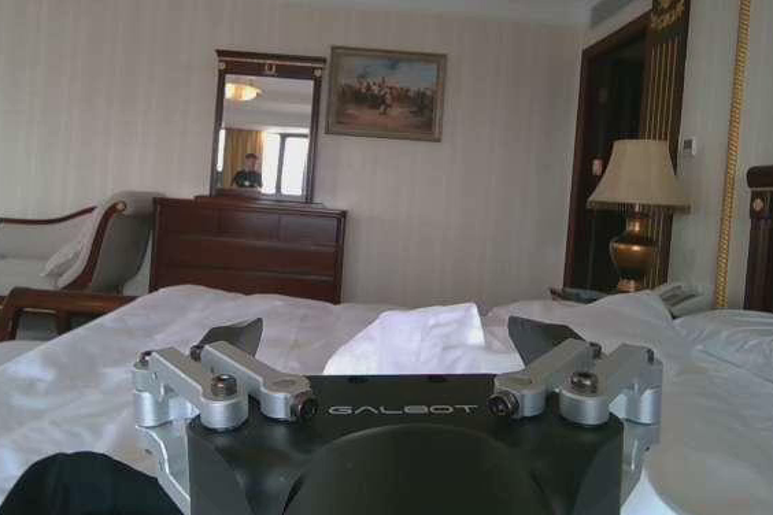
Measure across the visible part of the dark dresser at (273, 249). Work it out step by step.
Physical span ~ 110.4 cm
Edge pixels: (154, 241), (341, 254)
Apparent span = sqrt((341 - 154)**2 + (254 - 241)**2) = 187 px
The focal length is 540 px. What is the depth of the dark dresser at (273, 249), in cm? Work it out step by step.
Depth = focal length * physical span / apparent span = 540 * 110.4 / 187 = 318.8 cm
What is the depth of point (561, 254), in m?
3.724
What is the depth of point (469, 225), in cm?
370.5
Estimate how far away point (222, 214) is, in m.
3.191
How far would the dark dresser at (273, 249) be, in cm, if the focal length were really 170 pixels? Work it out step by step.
Depth = focal length * physical span / apparent span = 170 * 110.4 / 187 = 100.4 cm
